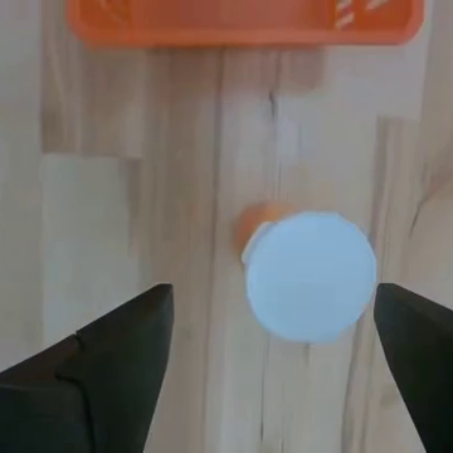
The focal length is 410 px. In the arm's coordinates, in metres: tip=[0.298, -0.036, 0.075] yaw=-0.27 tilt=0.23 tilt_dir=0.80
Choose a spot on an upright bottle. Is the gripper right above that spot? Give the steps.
Upright bottle: pixel (308, 273)
Where the gripper would land: (260, 276)
Offset right in the image ~ 0.016 m
Offset up in the image ~ 0.000 m
Image right, in the arm's axes = (cos(yaw), sin(yaw)) = (cos(-0.27), sin(-0.27)) = (0.964, -0.267)
Image up, in the arm's axes = (-sin(yaw), cos(yaw)) = (0.267, 0.964)
Move = offset right * image right + offset up * image up = 0.016 * (0.964, -0.267) + 0.000 * (0.267, 0.964) = (0.015, -0.004) m
Target = tip + move = (0.298, -0.036) + (0.015, -0.004) = (0.313, -0.040) m
Length of the move = sqrt(0.015**2 + (-0.004)**2) = 0.016 m
Lined up (within 0.02 m)? 0.016 < 0.02, so yes
